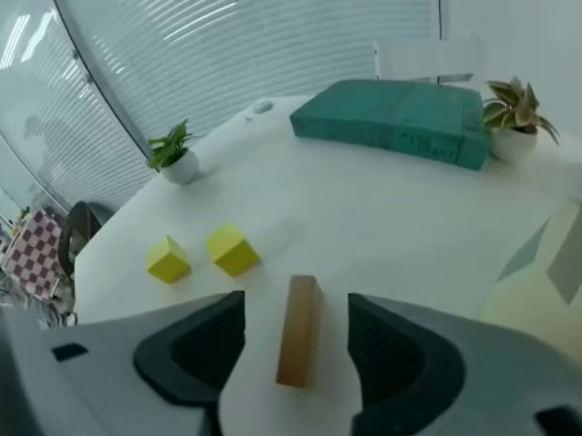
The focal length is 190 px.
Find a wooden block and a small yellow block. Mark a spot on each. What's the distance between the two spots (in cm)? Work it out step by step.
Wooden block: at (301, 323), depth ≈ 9.4 cm
Small yellow block: at (233, 255), depth ≈ 14.4 cm
Gap across the image ≈ 5.6 cm
Depth gap = 14.4 - 9.4 = 5.0 cm
Straight-line distance = sqrt(gap across the image^2 + depth gap^2) = sqrt(5.6^2 + 5.0^2) = 7.5 cm
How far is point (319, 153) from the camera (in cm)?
24.7
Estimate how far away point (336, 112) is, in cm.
24.1
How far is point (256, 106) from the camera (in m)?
0.451
